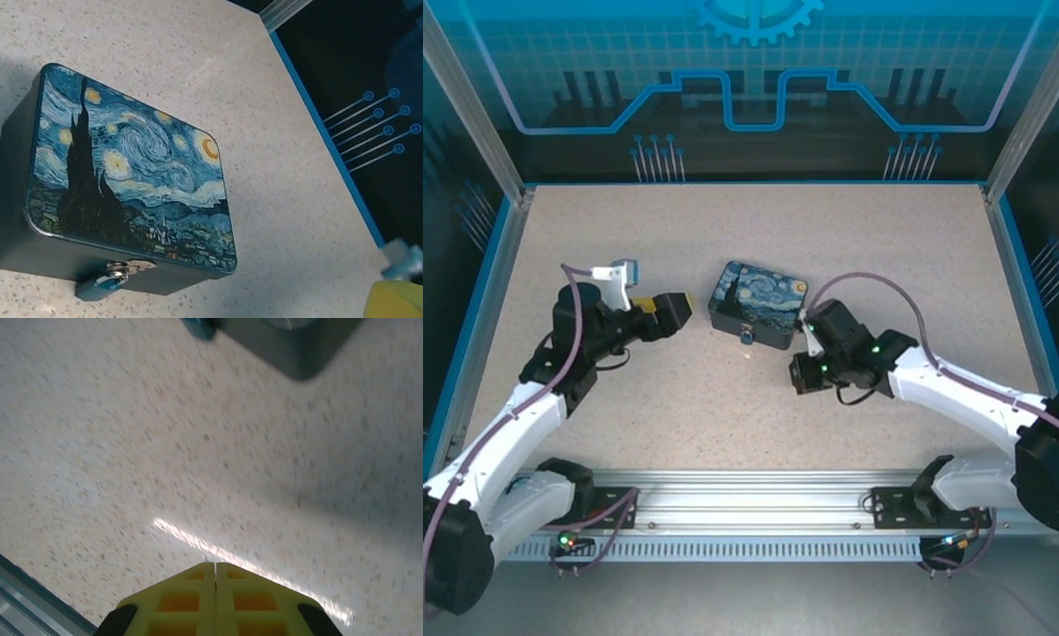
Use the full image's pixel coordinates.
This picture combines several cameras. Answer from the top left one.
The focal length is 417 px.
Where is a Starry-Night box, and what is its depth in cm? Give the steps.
Position in the image: (134, 175)
Edges: (83, 299), (152, 108)
Size in pixels = √((152 - 83)² + (299 - 108)²) = 203 px
True size ≈ 15.4 cm
Depth = focal length · true size / size in pixels = 417 · 15.4 / 203 = 31.6 cm
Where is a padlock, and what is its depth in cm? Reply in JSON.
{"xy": [98, 285], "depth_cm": 29.0}
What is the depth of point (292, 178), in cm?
61.0
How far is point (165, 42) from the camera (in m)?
0.563
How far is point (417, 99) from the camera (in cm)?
71.6
